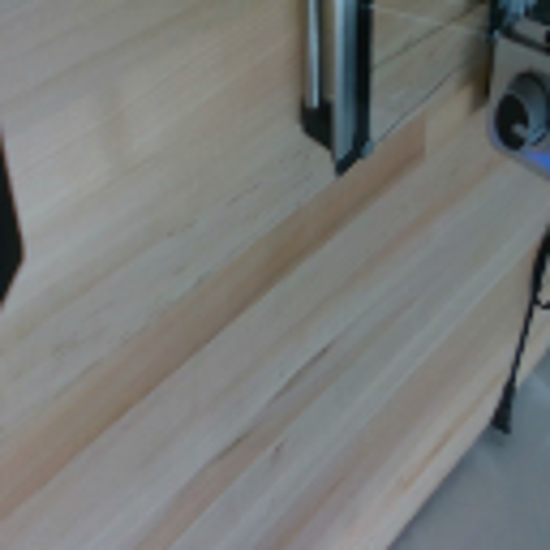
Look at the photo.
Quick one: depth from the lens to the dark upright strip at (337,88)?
It's 29.9 centimeters away.
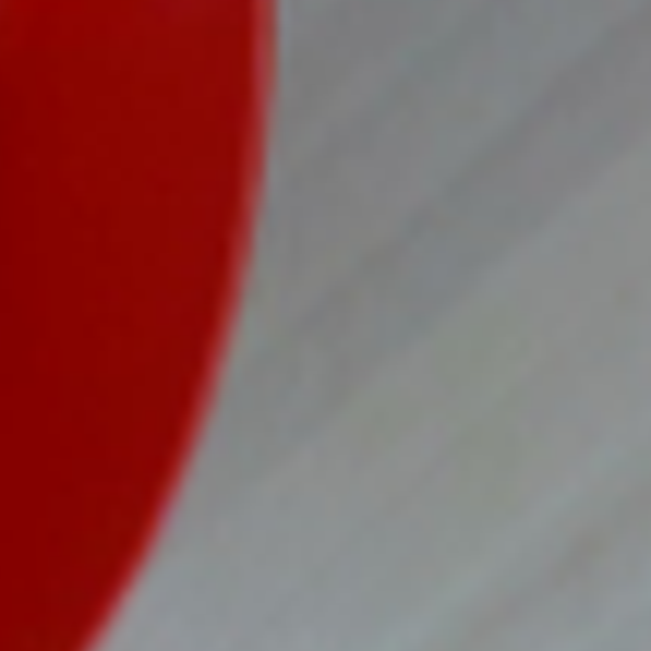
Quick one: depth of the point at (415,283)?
It's 16.6 centimeters away.
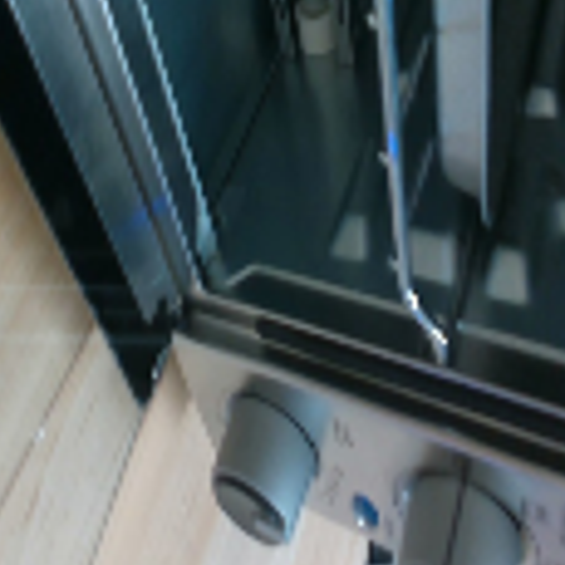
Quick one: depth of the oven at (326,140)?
It's 21.0 centimeters away.
